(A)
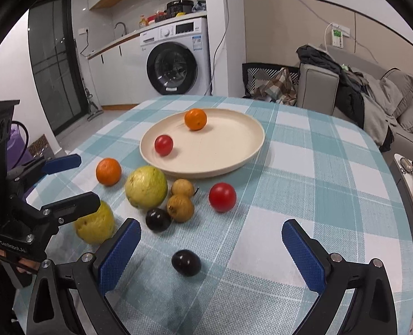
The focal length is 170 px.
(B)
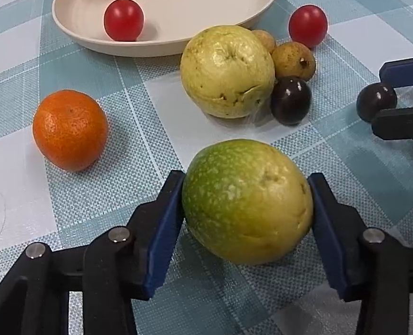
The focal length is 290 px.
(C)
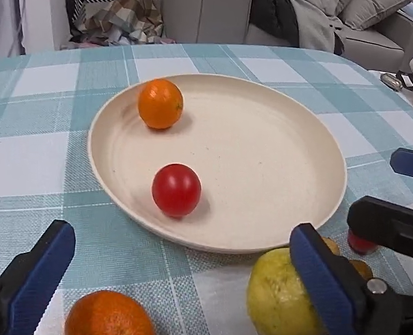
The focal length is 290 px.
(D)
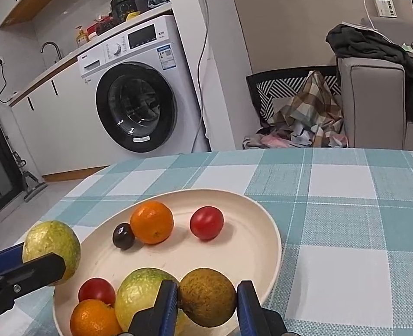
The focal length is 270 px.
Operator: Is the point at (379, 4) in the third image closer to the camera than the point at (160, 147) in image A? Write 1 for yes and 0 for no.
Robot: 0
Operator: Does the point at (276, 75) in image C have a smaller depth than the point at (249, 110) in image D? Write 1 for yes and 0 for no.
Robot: 1
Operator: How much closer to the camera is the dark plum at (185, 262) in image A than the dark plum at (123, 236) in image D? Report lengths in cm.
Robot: 12.7 cm.
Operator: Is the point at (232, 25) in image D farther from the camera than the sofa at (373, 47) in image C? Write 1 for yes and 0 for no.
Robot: 1
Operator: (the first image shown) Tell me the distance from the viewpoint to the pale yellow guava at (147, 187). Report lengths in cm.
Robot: 16.4 cm.
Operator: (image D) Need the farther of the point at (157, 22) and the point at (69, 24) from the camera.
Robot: The point at (69, 24).
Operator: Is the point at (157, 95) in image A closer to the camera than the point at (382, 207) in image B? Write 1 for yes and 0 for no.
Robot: 0
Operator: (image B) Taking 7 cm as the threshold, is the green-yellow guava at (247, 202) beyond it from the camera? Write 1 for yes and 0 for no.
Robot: 1
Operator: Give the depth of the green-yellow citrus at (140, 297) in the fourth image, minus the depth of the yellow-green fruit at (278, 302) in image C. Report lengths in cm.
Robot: 2.1 cm.
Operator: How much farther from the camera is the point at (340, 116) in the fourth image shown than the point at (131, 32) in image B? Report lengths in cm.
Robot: 113.7 cm.
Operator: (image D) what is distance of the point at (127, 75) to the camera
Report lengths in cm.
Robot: 119.8 cm.
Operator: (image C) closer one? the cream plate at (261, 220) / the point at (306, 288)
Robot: The point at (306, 288).
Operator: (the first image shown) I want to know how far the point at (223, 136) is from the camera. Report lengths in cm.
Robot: 29.4 cm.
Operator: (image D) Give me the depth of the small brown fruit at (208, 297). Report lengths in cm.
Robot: 10.6 cm.
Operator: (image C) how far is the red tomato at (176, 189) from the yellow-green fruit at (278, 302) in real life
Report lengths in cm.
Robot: 8.6 cm.
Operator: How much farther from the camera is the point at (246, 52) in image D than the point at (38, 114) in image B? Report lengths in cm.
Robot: 134.9 cm.
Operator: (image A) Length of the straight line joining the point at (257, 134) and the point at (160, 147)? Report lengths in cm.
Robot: 15.3 cm.
